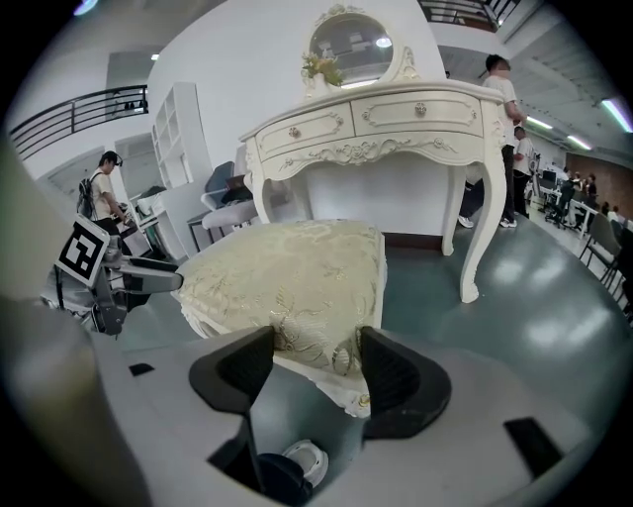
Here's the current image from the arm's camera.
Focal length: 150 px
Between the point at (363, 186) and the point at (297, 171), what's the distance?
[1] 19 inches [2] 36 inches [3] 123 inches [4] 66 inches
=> 1
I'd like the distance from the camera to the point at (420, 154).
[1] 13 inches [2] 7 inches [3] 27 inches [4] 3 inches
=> 1
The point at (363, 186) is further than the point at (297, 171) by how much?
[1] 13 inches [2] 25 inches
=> 1
